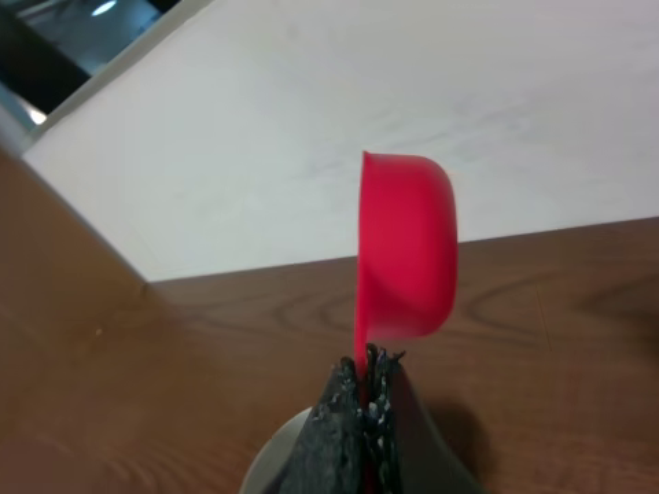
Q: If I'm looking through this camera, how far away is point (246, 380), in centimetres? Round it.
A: about 55 centimetres
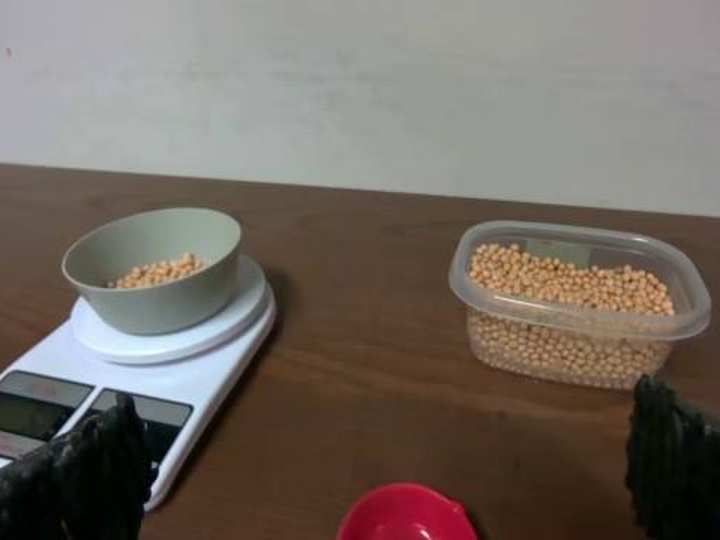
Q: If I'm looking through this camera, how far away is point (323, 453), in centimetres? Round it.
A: about 29 centimetres
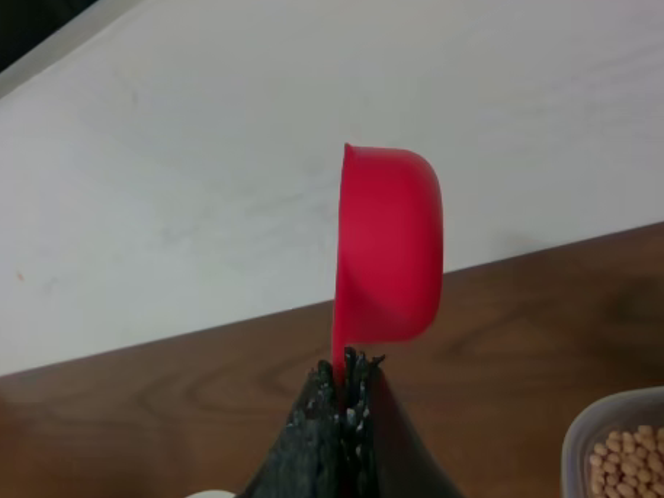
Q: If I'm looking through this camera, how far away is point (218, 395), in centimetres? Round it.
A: about 52 centimetres
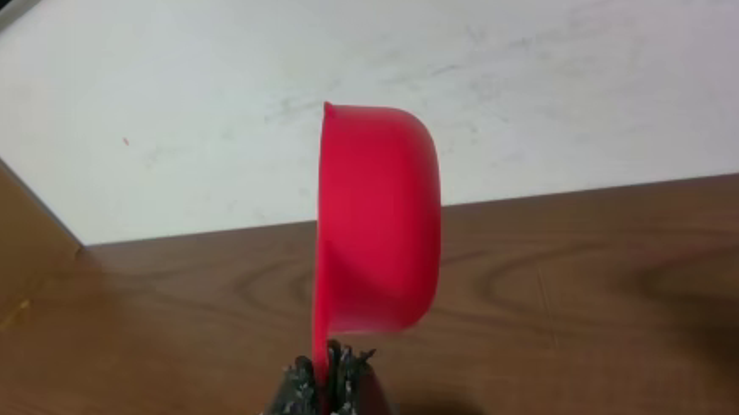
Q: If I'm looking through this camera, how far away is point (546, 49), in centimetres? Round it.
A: about 42 centimetres
